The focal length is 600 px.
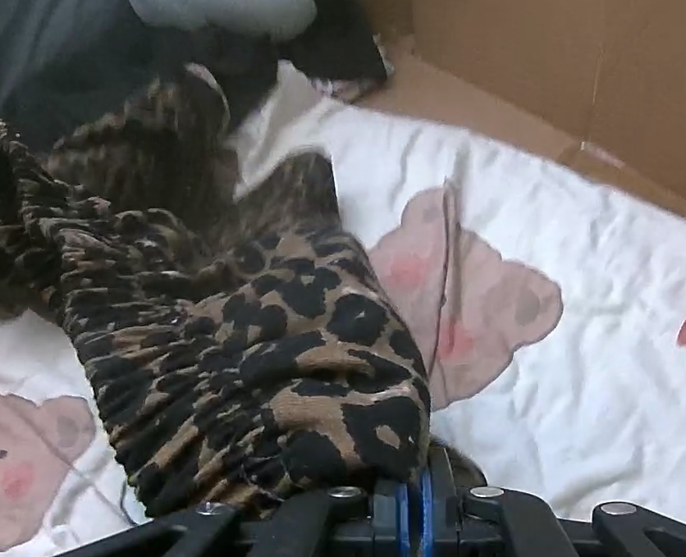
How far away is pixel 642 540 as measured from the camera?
7.3cm

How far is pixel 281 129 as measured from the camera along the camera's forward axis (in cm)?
63.0

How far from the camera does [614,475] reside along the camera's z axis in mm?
375

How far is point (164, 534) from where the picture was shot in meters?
0.082

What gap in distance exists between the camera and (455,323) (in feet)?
1.554

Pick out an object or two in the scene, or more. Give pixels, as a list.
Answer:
- leopard-print garment (226, 322)

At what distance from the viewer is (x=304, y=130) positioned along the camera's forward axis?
63.0 centimetres

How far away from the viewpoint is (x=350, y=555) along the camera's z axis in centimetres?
9.2

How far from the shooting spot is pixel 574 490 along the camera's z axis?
14.87 inches
